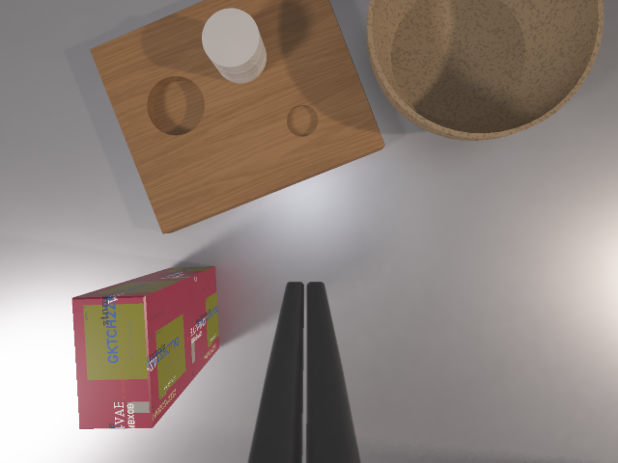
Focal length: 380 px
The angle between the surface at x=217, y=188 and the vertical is 90 degrees.
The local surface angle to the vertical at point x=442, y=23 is 90 degrees.
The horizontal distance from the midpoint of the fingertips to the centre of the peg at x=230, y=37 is 15.8 cm.
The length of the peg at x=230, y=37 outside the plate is 3.1 cm.
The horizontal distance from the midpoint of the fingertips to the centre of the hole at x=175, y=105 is 15.5 cm.
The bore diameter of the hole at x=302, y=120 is 2.4 cm.
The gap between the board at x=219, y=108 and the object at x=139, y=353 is 2.8 cm.
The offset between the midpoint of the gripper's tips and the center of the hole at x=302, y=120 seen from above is 10.0 cm.
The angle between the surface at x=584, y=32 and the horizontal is 81 degrees.
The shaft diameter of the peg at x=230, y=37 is 3.9 cm.
